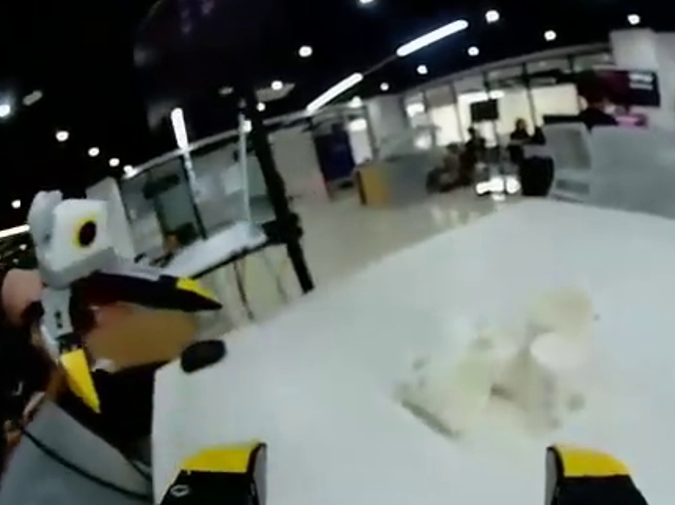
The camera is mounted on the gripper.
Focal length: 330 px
What's the range from the camera to the surface at (591,279)? Report lengths in millimeters.
Answer: 431 mm.
Looking at this photo, what's the depth of the surface at (264,88)? Report lengths in millimeters.
Answer: 5017 mm.
Which of the surface at (449,399) and the surface at (545,46) is at the greater distance from the camera?
Answer: The surface at (545,46).
What's the camera depth reading for the surface at (397,25)? Report lengths in millimeters.
Answer: 3885 mm.
Find the depth of the surface at (237,411). Report lengths in millimeters.
Answer: 395 mm.
How distant is the surface at (449,399) from the surface at (545,46)? Report lengths in millimeters.
Answer: 5800 mm.
